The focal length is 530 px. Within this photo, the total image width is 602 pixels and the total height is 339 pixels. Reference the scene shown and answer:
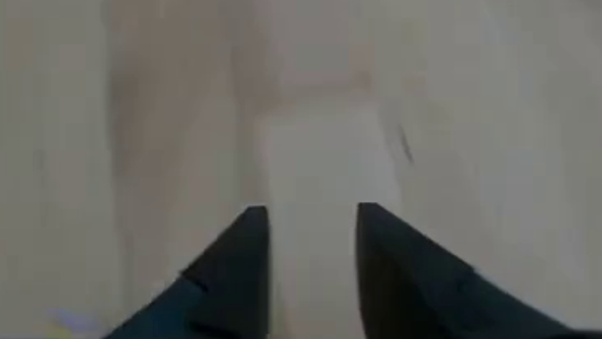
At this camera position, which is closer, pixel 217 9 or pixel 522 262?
pixel 522 262

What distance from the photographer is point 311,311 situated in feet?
0.53

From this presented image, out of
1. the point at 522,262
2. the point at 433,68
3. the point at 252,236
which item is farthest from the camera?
the point at 433,68

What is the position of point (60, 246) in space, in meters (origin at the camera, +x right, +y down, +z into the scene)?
(-0.079, 0.025, 0.171)

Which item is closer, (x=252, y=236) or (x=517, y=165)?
(x=252, y=236)

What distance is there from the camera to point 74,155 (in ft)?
0.59

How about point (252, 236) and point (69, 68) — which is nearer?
point (252, 236)

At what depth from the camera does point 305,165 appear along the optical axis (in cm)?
17.6

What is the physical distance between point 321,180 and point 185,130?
0.05 metres

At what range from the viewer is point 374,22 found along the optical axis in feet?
0.63

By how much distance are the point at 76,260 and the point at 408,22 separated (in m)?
0.14

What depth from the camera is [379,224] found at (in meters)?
0.10

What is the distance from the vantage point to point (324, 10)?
0.19 meters

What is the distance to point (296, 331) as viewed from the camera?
0.16 meters

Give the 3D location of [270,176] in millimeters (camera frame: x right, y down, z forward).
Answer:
(-10, 2, 175)

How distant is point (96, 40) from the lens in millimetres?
194

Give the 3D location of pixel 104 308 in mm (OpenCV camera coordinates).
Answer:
(-61, 43, 164)

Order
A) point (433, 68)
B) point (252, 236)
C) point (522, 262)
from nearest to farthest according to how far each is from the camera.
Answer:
point (252, 236)
point (522, 262)
point (433, 68)

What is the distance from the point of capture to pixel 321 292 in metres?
0.16

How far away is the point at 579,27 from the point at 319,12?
0.09 m

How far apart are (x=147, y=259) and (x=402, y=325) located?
0.363 feet

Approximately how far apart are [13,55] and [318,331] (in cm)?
15.0

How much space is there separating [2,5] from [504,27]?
191 mm
